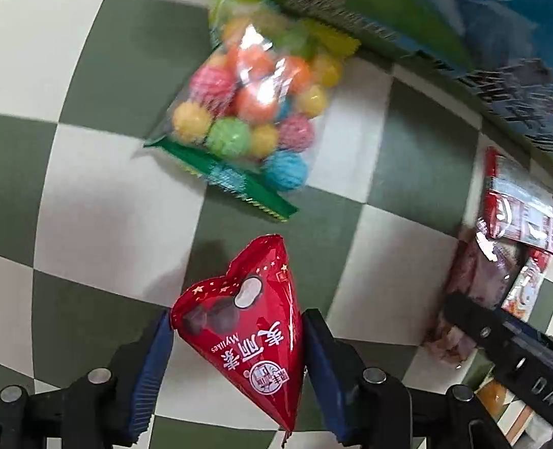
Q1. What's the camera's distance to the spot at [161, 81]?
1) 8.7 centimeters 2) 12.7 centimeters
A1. 2

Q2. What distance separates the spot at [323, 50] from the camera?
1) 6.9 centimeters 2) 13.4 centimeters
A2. 2

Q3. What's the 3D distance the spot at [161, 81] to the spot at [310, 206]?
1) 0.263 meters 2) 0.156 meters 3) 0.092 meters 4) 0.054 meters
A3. 3

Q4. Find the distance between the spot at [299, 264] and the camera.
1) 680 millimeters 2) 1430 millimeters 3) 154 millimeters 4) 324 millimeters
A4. 3

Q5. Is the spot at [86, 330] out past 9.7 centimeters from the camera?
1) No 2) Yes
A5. 2

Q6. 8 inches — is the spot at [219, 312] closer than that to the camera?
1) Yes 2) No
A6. 1

